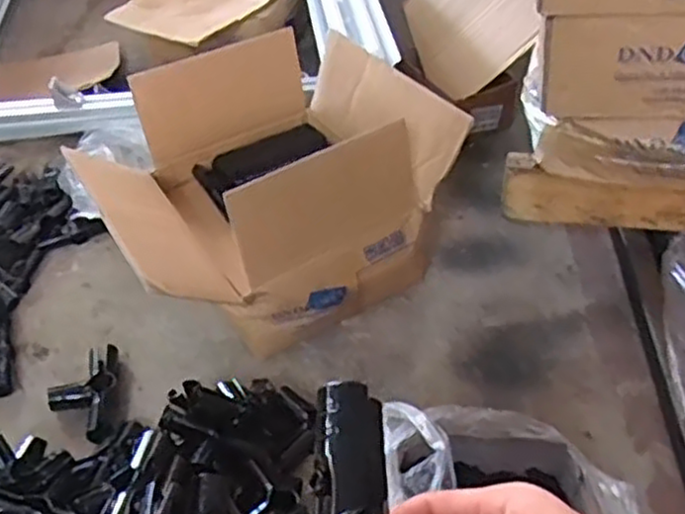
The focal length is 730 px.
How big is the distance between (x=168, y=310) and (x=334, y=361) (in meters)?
0.260

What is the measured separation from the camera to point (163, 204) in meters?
1.002

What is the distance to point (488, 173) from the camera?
1.358 meters

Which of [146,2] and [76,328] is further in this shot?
[146,2]

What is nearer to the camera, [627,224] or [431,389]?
[431,389]

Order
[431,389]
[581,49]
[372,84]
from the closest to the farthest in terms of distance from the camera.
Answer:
[581,49] < [431,389] < [372,84]

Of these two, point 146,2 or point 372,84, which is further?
point 146,2

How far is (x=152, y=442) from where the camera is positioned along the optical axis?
76.3 centimetres

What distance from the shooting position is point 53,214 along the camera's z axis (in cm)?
116.7

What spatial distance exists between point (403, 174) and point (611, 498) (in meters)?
0.466

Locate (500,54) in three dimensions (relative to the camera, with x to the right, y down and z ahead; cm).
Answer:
(28.1, -36.0, 130.1)

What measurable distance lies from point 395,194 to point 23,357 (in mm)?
556

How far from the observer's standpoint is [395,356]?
3.277 ft

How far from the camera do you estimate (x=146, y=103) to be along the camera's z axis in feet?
3.514

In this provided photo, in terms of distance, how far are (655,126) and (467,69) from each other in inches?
20.12

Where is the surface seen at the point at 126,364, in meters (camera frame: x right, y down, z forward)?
(-0.292, 0.145, 0.988)

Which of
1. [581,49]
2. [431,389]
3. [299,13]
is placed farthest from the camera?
[299,13]

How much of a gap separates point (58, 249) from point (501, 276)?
0.698 metres

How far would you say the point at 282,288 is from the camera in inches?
36.52

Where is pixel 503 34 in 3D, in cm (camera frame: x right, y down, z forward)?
(28.4, -39.4, 129.0)

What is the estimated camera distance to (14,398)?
0.943 metres

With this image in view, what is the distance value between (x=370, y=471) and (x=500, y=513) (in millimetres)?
62

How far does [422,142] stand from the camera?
3.361 feet
